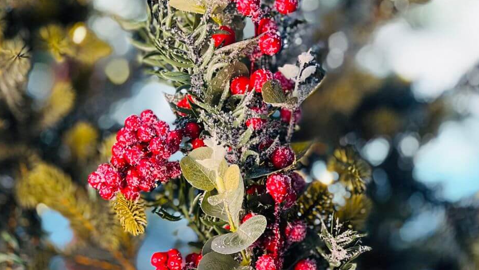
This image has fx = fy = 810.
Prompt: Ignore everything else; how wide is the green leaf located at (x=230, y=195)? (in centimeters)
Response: 2.2 cm

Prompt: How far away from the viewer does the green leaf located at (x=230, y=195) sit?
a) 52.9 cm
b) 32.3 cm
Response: a) 52.9 cm

